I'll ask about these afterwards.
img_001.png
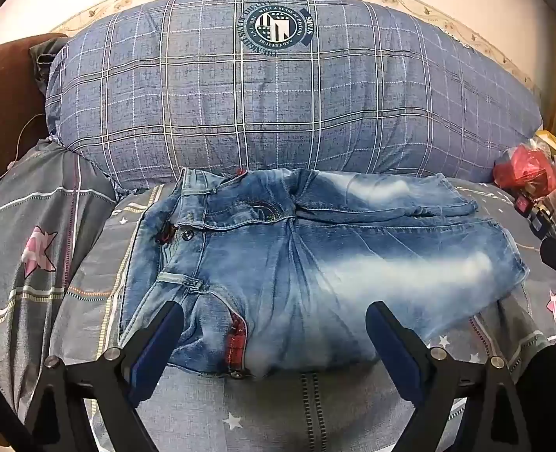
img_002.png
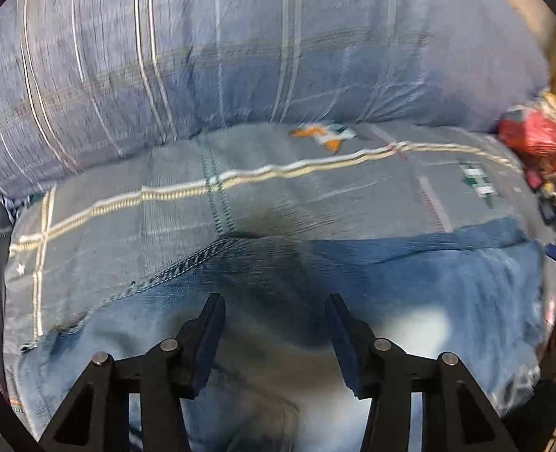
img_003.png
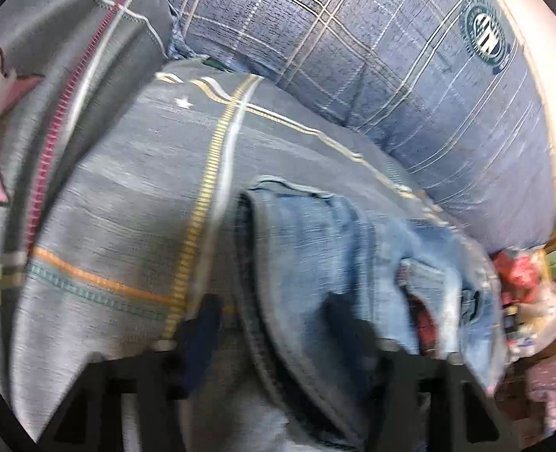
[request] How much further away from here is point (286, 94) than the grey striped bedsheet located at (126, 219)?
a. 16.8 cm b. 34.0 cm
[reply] a.
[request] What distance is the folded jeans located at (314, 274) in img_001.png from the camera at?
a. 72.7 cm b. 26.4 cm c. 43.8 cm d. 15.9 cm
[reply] b.
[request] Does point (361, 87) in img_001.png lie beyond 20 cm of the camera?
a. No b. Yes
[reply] b.
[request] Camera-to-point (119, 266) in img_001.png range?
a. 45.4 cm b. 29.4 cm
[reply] b.
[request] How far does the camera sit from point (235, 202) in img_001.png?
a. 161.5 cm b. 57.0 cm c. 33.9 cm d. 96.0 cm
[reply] c.
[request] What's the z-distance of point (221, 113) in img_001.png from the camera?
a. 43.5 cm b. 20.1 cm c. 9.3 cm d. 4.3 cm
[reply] a.
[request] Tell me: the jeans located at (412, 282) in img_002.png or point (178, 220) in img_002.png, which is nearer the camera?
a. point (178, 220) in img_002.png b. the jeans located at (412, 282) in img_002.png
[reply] b.
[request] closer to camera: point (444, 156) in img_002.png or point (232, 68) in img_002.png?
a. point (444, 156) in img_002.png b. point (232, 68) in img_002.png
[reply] b.
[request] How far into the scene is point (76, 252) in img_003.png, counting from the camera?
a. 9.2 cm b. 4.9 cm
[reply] a.
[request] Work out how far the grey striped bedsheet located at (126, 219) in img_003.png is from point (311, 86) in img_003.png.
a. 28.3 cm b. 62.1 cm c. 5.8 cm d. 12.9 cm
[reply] a.
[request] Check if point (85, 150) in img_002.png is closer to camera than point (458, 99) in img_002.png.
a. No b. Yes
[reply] b.
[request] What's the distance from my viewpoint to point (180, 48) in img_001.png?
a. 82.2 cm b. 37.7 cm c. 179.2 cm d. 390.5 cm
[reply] b.
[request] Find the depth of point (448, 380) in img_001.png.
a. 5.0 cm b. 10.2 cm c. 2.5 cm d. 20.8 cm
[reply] a.
